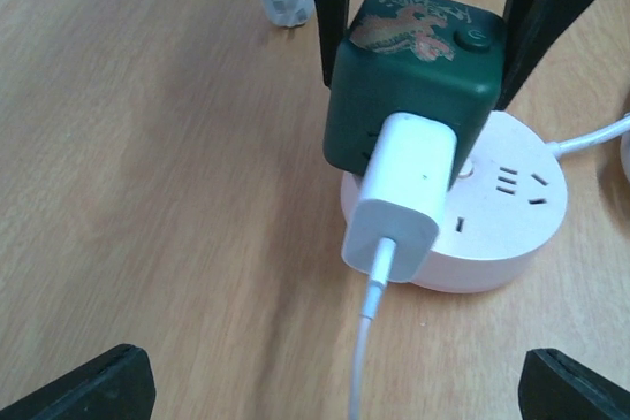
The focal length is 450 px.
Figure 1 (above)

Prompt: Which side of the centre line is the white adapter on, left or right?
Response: Right

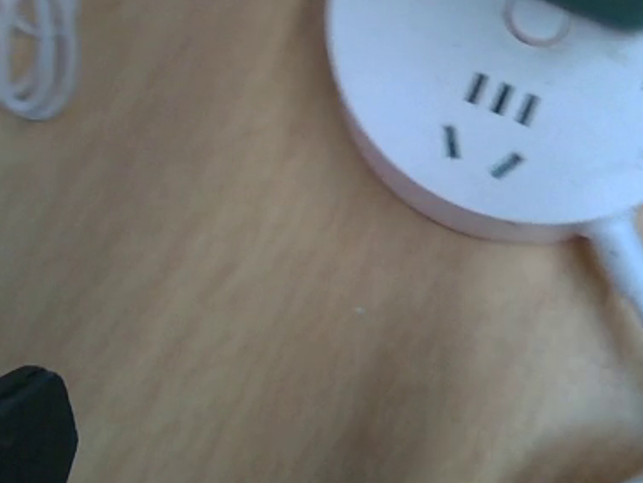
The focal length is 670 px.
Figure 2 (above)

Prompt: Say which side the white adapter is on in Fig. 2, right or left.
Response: Right

